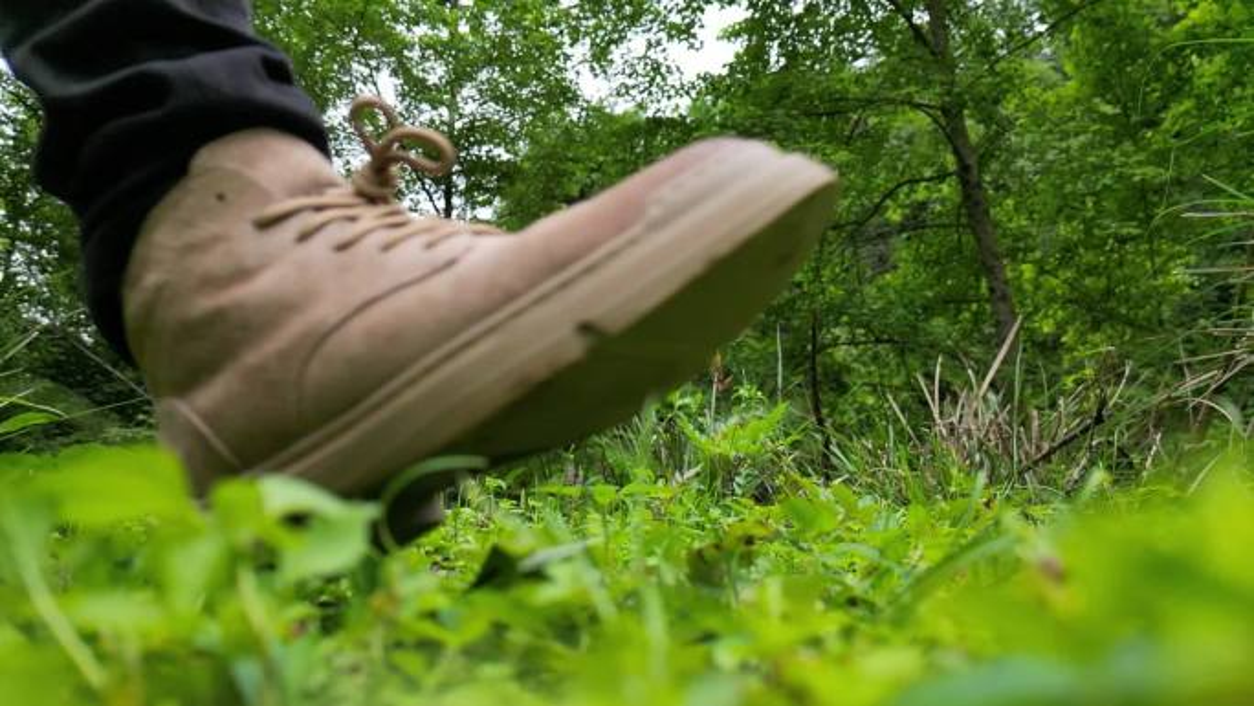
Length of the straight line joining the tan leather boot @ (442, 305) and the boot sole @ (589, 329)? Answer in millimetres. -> 68 millimetres
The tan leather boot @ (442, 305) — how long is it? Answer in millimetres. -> 285 millimetres
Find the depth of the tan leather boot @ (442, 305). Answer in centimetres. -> 59.5 centimetres
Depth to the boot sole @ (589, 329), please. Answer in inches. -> 22.3 inches
